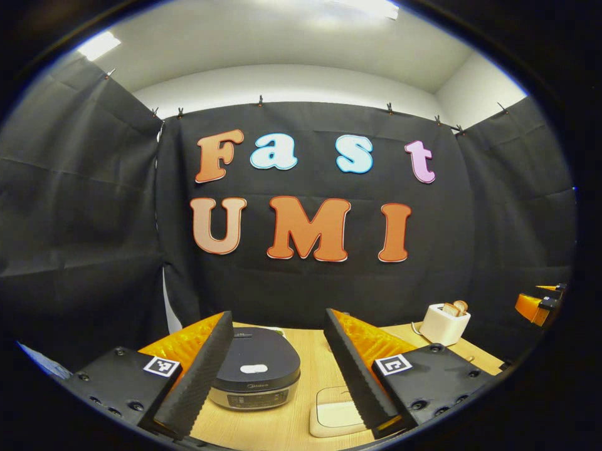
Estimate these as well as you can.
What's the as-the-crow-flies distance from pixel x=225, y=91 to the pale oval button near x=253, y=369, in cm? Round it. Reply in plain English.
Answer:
Pixel x=225, y=91 and the pale oval button near x=253, y=369 are 155 cm apart.
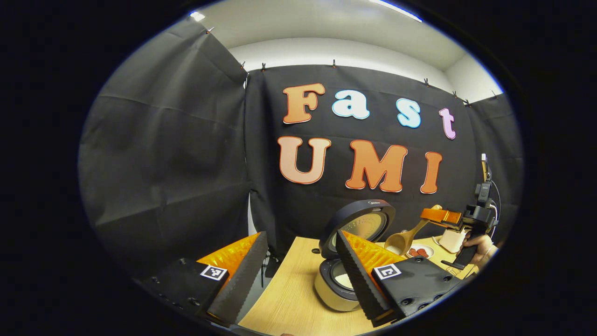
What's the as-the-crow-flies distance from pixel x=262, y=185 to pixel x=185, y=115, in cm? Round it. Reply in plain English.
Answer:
Pixel x=262, y=185 and pixel x=185, y=115 are 70 cm apart.
